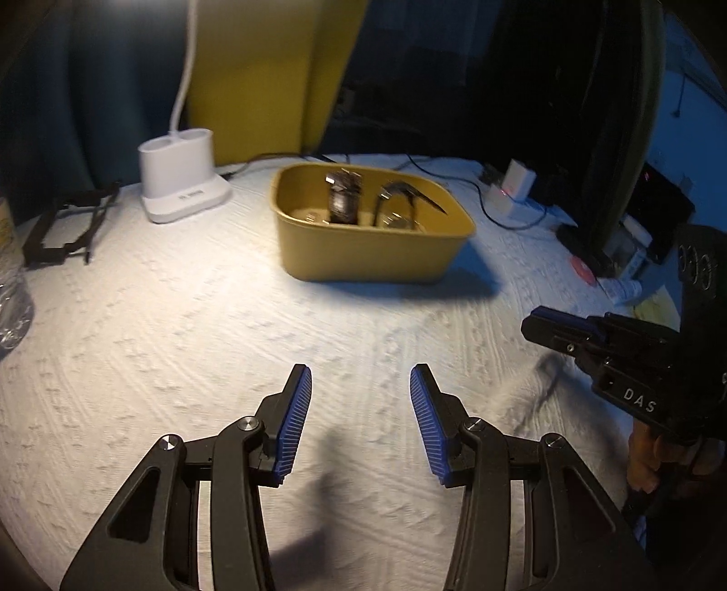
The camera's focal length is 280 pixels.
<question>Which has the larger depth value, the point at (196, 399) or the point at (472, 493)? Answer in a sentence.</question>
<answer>The point at (196, 399) is further.</answer>
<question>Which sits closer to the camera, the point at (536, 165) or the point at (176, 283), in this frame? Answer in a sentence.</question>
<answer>The point at (176, 283) is nearer the lens.</answer>
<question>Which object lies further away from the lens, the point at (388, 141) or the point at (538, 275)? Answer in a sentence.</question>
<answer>My answer is the point at (388, 141).</answer>
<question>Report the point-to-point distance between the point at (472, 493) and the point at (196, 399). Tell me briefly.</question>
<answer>Straight line: 14.3 centimeters.</answer>
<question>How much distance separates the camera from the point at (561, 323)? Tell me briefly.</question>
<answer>Roughly 14.2 centimeters.</answer>
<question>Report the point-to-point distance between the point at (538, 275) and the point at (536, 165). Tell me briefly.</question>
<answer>Around 21.0 centimeters.</answer>
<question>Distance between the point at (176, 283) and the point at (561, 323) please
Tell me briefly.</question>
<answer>Best guess: 27.2 centimeters.</answer>
